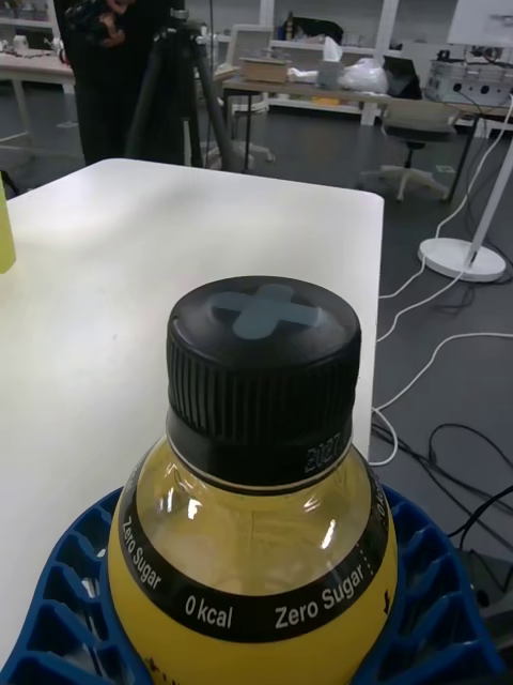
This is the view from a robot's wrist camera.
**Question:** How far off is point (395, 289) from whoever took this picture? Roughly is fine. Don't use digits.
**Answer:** two hundred seven centimetres

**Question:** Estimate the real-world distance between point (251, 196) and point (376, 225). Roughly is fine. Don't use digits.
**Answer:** twenty-three centimetres

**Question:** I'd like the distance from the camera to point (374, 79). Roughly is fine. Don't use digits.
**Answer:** two hundred thirty-two centimetres

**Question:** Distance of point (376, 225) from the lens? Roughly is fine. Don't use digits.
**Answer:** sixty-nine centimetres

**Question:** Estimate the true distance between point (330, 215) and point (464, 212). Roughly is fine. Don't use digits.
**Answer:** two hundred seventy-eight centimetres

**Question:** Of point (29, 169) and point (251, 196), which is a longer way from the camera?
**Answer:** point (29, 169)

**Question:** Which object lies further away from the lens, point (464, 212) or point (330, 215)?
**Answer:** point (464, 212)

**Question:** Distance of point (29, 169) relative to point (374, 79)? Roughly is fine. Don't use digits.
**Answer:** two hundred fifty-five centimetres

